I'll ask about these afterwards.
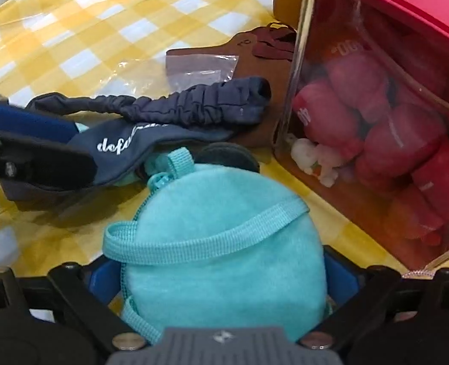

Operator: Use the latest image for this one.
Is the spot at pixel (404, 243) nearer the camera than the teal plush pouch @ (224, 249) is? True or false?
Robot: false
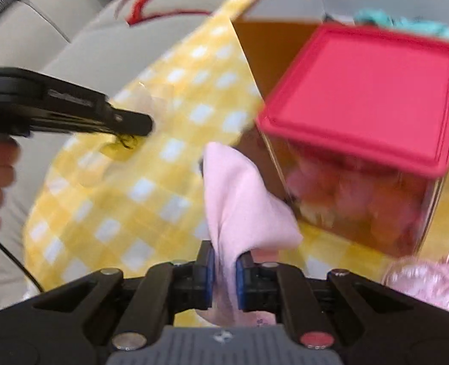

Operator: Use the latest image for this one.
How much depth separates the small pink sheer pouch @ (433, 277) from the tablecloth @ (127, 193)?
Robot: ~19.2 cm
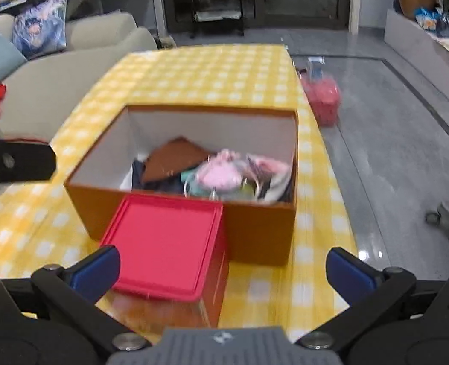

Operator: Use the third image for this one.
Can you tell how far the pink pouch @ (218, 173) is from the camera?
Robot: ~44.3 cm
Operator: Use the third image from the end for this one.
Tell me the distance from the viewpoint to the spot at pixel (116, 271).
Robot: ~10.9 cm
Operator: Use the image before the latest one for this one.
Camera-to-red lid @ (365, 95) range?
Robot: ~16.7 cm
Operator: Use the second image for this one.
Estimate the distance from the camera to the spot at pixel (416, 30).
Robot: ~29.1 cm
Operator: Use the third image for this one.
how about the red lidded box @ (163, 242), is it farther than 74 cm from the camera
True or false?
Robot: false
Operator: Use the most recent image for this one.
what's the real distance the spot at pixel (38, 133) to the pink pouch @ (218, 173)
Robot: ~56.2 cm
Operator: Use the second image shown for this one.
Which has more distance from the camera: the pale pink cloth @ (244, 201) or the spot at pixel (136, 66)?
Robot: the spot at pixel (136, 66)
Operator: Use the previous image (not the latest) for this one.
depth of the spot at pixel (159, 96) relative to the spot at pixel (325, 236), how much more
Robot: ~20.8 cm
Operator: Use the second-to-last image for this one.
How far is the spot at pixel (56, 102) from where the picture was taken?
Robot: ~16.0 cm
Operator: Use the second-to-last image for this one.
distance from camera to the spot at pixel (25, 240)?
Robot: ~37.9 cm
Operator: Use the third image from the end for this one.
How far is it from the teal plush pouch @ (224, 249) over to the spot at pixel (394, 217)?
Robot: ~8.9 cm
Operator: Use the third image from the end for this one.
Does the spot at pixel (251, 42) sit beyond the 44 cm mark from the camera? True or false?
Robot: false
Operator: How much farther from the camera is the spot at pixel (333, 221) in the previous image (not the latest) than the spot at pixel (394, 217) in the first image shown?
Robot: 9.2 cm
